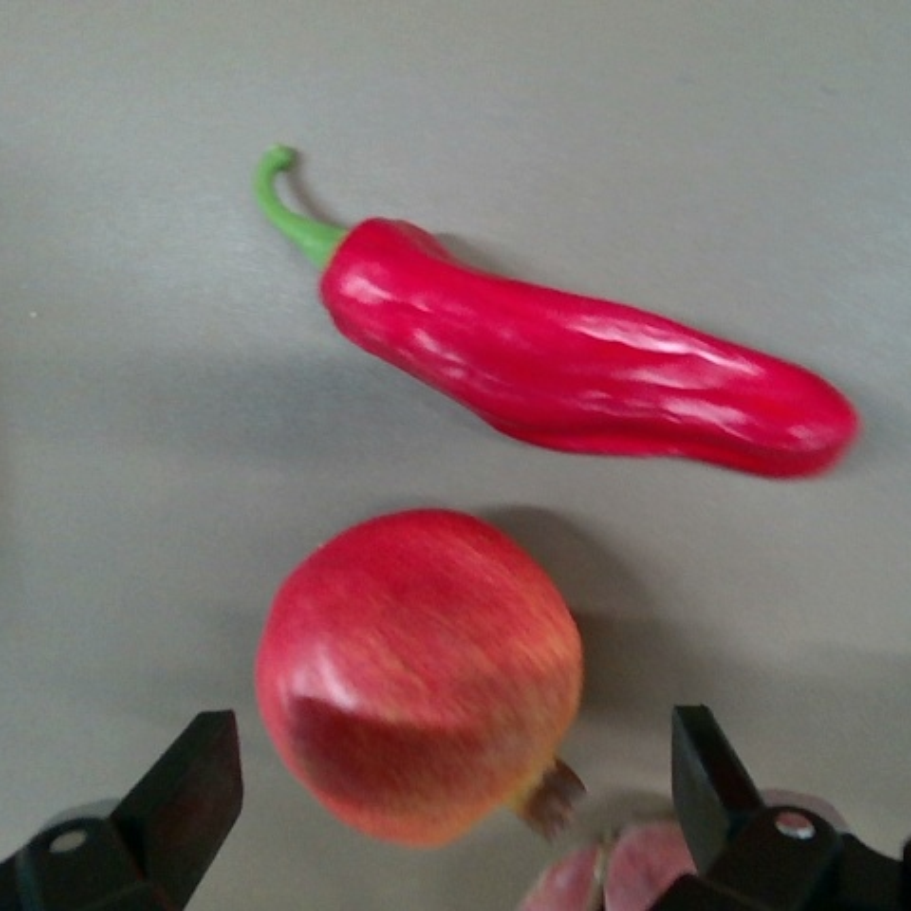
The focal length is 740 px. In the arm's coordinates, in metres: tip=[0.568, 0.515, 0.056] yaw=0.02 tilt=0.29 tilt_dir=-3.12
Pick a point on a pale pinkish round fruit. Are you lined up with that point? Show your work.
Pale pinkish round fruit: pixel (625, 864)
Where the gripper would land: (457, 725)
Offset right in the image ≈ 0.034 m
Offset up in the image ≈ -0.048 m
Image right, in the arm's axes = (cos(yaw), sin(yaw)) = (cos(0.02), sin(0.02)) = (1.000, 0.020)
Image up, in the arm's axes = (-sin(yaw), cos(yaw)) = (-0.020, 1.000)
Move = offset right * image right + offset up * image up = 0.034 * (1.000, 0.020) + (-0.048) * (-0.020, 1.000) = (0.035, -0.047) m
New position = tip + move = (0.568, 0.515) + (0.035, -0.047) = (0.603, 0.468) m
Distance to move = sqrt(0.035^2 + (-0.047)^2) = 0.059 m
Lined up (within 0.02 m)? 0.059 >= 0.02, so no
